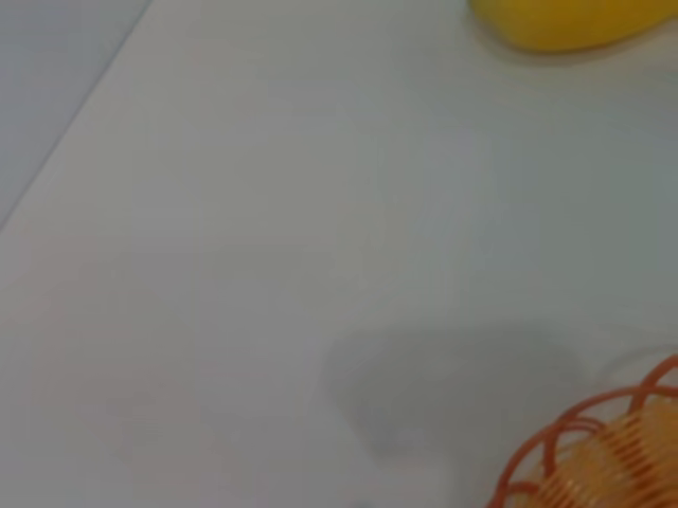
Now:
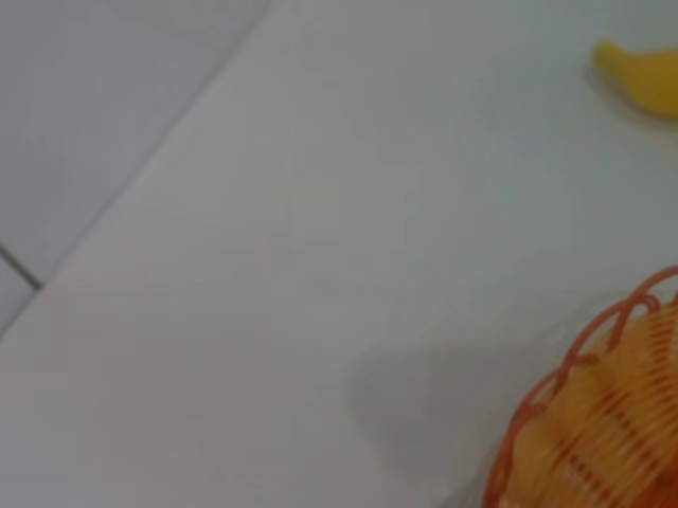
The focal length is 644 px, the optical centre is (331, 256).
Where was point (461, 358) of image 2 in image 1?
[380, 317]
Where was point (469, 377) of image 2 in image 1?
[390, 334]
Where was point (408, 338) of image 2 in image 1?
[328, 307]
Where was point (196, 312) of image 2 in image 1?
[116, 318]
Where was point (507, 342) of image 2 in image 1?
[422, 294]
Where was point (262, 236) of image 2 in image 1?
[174, 231]
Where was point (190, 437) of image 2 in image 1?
[123, 442]
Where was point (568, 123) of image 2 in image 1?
[457, 74]
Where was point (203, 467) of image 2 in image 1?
[140, 469]
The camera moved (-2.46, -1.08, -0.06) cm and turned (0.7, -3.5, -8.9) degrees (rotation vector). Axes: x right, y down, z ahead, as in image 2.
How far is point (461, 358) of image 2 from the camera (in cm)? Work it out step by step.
In image 1: (380, 317)
Lens distortion: small
Without the rotation = (380, 317) rotated by (-0.7, 3.5, 8.9) degrees = (409, 335)
Disparity in x = 409 - 461 = -52 px
Pixels from centre = 409 - 331 = 78 px
Depth = (focal length · move right - pixels from centre · move ahead) / disparity = (644 · (-2.46) - 78 · (-0.06)) / (-52) = (-1584.24 - (-4.68)) / (-52) = -1579.56 / (-52) = 30.4 cm
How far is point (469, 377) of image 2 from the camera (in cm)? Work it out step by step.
In image 1: (390, 334)
Lens distortion: small
Without the rotation = (390, 334) rotated by (-0.7, 3.5, 8.9) degrees = (416, 354)
Disparity in x = 416 - 469 = -53 px
Pixels from centre = 416 - 331 = 85 px
Depth = (focal length · move right - pixels from centre · move ahead) / disparity = (644 · (-2.46) - 85 · (-0.06)) / (-53) = (-1584.24 - (-5.1)) / (-53) = -1579.14 / (-53) = 29.8 cm
